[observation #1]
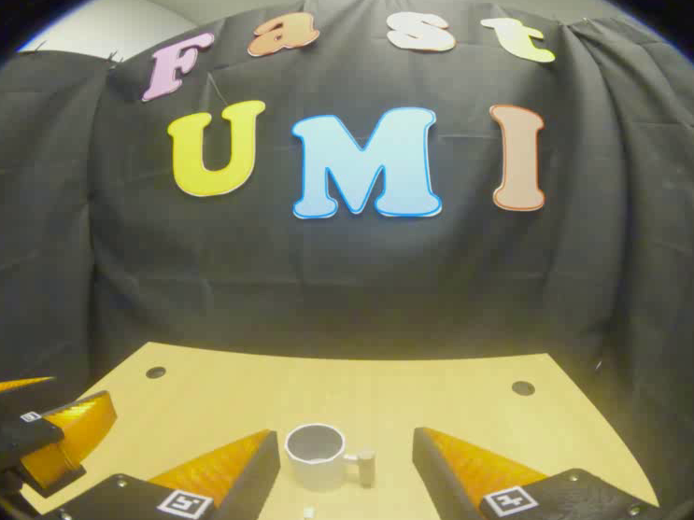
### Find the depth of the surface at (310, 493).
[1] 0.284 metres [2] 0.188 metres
1

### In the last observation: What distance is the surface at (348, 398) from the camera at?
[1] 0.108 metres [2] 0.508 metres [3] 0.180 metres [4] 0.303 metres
2

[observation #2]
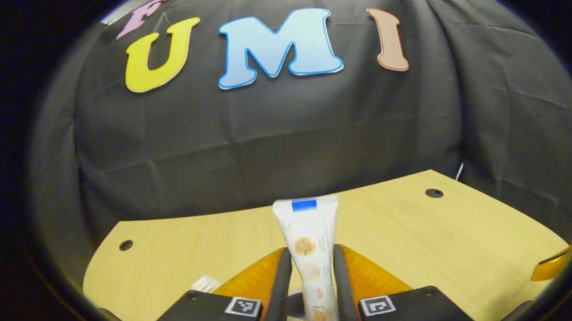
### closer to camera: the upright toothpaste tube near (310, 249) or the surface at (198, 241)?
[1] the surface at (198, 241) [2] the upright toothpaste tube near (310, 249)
2

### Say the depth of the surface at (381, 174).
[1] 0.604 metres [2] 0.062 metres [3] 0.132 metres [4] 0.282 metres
1

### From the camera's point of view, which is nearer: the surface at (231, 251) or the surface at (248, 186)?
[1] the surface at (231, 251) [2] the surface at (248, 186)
1

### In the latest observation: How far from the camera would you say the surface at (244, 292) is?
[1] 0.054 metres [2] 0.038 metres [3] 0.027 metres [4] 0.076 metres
4

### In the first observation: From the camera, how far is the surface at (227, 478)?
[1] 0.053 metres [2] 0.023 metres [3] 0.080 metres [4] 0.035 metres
3

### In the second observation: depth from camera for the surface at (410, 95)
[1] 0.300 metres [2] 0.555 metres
2

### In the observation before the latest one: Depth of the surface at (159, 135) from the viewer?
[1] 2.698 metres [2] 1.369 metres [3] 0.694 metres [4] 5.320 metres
3

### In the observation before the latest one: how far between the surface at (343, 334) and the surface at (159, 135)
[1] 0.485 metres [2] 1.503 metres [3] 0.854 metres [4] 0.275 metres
3

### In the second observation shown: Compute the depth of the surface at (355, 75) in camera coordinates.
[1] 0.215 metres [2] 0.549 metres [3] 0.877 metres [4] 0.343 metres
2

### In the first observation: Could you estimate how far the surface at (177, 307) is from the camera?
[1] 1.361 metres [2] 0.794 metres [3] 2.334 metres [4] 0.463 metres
2

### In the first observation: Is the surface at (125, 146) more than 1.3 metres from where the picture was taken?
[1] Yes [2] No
2

